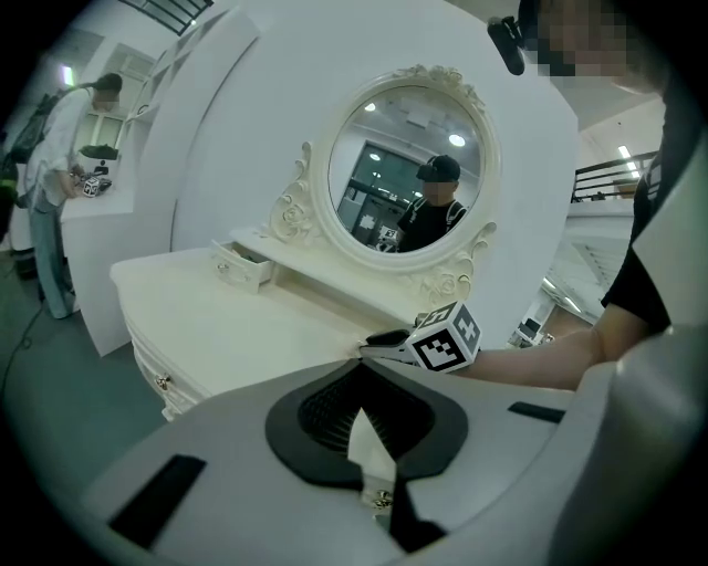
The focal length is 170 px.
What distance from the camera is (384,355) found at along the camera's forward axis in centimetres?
25.9

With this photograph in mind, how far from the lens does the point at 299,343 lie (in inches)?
11.62

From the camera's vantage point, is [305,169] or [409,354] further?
[305,169]

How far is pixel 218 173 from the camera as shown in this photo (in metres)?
0.52

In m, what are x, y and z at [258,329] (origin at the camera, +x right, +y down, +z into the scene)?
(-0.178, 0.093, 0.276)

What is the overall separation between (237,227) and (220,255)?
0.30 m

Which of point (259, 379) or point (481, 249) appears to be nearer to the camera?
point (259, 379)

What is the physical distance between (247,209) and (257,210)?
54 millimetres

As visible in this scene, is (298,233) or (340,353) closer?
(340,353)

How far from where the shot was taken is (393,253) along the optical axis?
0.48 meters

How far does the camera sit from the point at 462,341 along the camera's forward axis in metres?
0.17

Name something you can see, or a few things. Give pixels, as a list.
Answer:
- big oval mirror [412, 169]
- person [59, 189]

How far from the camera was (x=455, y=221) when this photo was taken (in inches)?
17.00

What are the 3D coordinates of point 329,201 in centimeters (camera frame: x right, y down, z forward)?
(-7.7, -23.0, 46.1)

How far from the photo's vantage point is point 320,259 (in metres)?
0.50

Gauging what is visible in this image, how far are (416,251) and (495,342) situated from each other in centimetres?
47.6

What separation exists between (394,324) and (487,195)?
0.46 meters

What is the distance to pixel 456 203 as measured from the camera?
42.7 cm
